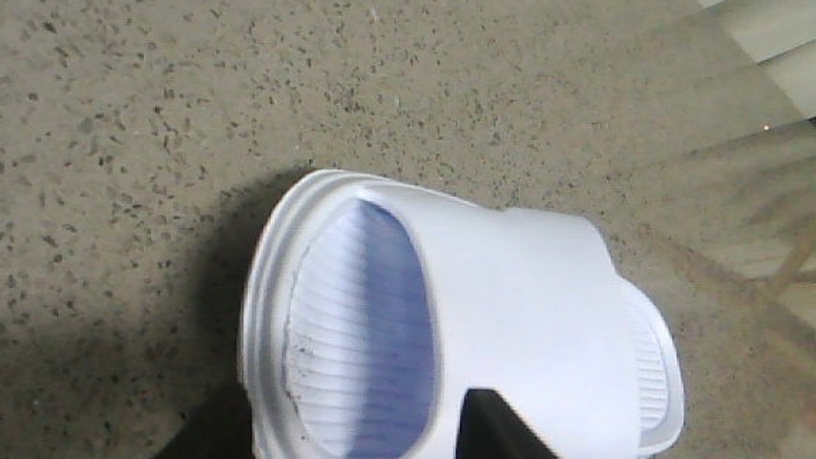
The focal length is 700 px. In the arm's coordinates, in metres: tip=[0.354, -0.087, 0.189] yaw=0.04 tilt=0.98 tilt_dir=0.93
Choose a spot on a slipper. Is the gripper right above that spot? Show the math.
Slipper: at (396, 297)
Spot straight below the gripper: (138, 447)
Gap right in the picture ≈ 0.060 m
Gap up in the picture ≈ 0.044 m
Picture right, in the arm's axes = (cos(yaw), sin(yaw)) = (cos(0.04), sin(0.04)) = (0.999, 0.040)
Picture up, in the arm's axes = (-sin(yaw), cos(yaw)) = (-0.040, 0.999)
Move = gap right × picture right + gap up × picture up = 0.060 × (0.999, 0.040) + 0.044 × (-0.040, 0.999) = (0.058, 0.046) m
Target = tip + move = (0.354, -0.087) + (0.058, 0.046) = (0.412, -0.041) m
Distance to move = √(0.058² + 0.046²) = 0.074 m
Lined up (within 0.02 m)? 0.074 ≥ 0.02, so no
